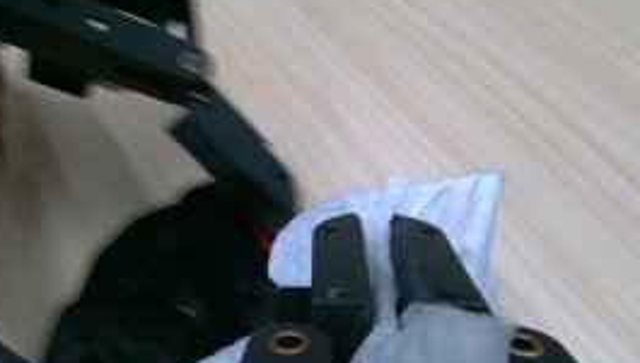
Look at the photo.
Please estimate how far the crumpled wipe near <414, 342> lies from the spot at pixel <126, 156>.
15.2 cm

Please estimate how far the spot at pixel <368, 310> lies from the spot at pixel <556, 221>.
13.1 cm

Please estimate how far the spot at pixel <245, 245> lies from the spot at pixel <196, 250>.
1.2 cm

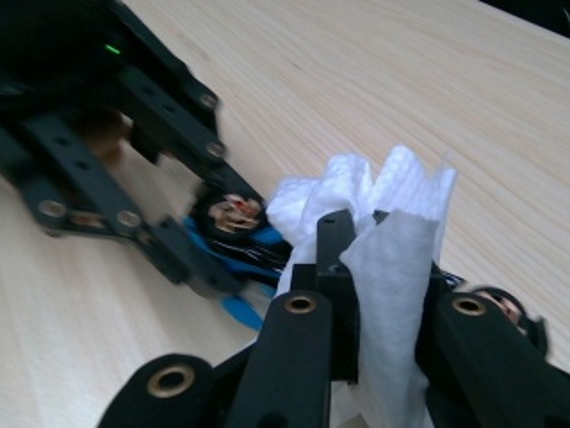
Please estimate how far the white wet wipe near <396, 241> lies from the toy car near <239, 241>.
8.5 cm

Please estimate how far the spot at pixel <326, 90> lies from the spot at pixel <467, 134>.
11.3 cm

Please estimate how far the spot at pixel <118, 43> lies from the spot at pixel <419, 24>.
32.5 cm

